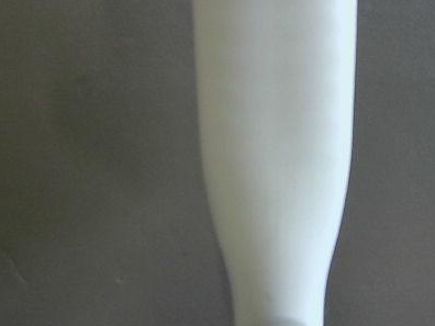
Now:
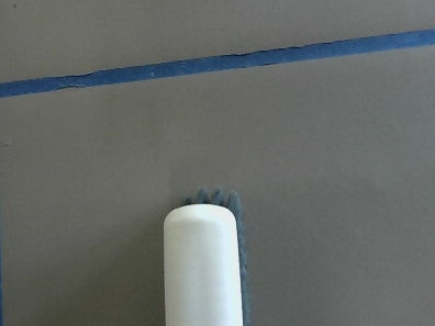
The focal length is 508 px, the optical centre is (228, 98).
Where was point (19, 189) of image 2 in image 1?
out of view
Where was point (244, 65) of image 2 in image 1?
out of view
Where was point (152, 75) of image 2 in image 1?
out of view
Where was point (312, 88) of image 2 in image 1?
out of view
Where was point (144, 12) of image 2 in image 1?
out of view
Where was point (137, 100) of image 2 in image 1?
out of view
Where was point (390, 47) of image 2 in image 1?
out of view
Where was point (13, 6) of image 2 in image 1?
out of view
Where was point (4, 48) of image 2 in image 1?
out of view
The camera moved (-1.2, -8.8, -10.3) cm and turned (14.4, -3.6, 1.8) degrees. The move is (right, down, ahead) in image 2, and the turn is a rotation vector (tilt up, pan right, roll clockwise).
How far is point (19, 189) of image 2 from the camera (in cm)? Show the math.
In image 1: out of view, so can't triangulate
Depth ≈ 33.9 cm
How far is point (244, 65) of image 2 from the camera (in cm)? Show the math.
In image 1: out of view, so can't triangulate
Depth ≈ 33.2 cm
